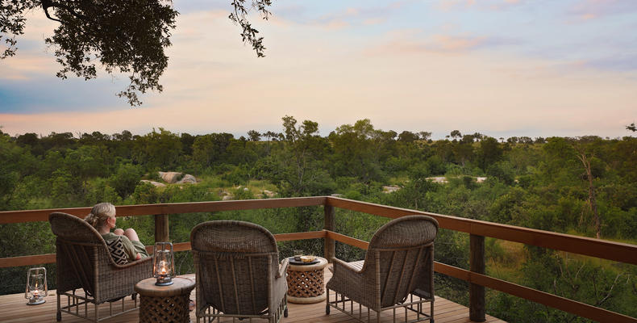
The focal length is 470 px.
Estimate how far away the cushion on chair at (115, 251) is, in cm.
365.8
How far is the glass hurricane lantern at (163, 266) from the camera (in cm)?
330.5
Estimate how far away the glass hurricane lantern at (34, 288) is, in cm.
426.6
